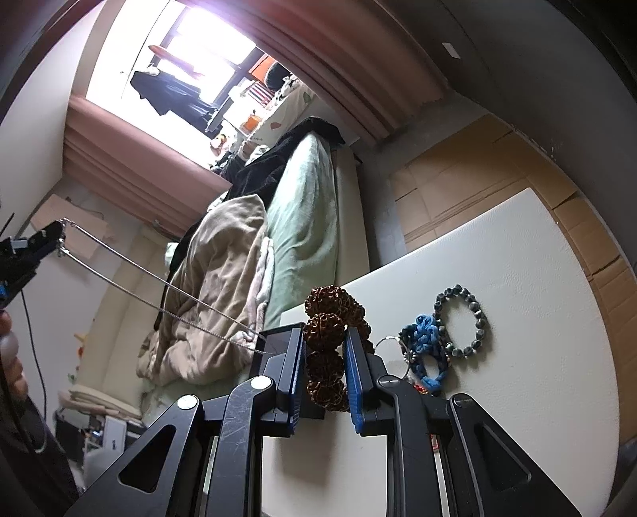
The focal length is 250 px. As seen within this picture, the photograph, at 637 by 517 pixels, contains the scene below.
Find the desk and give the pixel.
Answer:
(516, 397)

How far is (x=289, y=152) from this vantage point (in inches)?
41.98

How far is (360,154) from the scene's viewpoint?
1.549 meters

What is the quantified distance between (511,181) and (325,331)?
0.913 m

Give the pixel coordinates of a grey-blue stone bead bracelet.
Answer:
[462, 320]

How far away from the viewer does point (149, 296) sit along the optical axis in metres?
1.927

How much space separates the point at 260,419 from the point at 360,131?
1.580 m

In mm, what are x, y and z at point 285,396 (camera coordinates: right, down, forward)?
(-12, 41, 75)

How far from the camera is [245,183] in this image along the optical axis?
3.650 ft

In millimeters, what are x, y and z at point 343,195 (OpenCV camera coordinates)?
(89, -314, 953)

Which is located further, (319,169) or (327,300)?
(319,169)

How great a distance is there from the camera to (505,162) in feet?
2.179

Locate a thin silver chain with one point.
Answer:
(163,310)

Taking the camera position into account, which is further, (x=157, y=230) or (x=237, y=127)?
(x=157, y=230)

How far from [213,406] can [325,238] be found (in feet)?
2.210

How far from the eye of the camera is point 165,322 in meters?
0.896

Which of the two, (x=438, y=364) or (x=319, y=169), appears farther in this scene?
(x=319, y=169)

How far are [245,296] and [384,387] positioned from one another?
53.4 cm

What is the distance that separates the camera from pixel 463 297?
21.2 centimetres

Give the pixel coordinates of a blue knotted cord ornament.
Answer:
(423, 349)

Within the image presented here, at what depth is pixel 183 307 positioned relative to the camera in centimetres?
84.8
